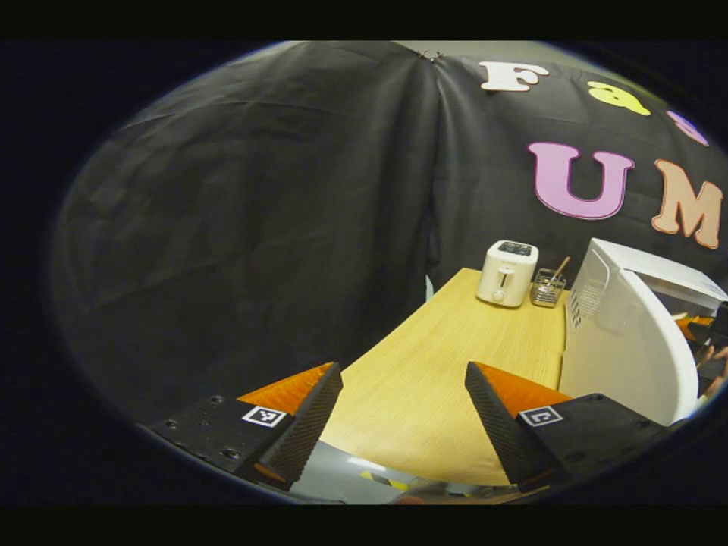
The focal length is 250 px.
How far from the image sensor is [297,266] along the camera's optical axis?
54.2 centimetres

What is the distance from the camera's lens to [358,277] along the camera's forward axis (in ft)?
2.161

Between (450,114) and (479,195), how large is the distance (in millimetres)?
348

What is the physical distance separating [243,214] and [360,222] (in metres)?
0.296

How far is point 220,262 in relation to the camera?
0.422 metres

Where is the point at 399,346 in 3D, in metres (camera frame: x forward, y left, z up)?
(0.410, -0.060, -0.148)

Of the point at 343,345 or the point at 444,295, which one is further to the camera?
the point at 343,345

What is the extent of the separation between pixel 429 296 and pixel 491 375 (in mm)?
818

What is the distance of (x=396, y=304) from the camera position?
0.807 meters

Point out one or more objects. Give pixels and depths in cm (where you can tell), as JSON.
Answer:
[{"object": "white toaster", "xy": [508, 271], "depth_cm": 47.0}, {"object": "microwave door", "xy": [626, 356]}, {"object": "wooden table", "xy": [436, 356], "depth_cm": 38.0}, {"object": "stick", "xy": [562, 266], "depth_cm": 50.4}]

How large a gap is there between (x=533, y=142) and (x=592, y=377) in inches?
28.63

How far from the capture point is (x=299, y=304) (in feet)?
1.863

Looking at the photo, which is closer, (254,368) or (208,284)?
(208,284)

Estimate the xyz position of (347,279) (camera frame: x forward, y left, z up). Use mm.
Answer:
(641, 44, -19)

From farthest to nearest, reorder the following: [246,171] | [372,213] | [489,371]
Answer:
[372,213], [246,171], [489,371]

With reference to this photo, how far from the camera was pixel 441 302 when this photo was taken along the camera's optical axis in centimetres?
56.0

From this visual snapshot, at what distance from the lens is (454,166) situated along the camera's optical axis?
0.664 m

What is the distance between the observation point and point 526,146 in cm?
51.8
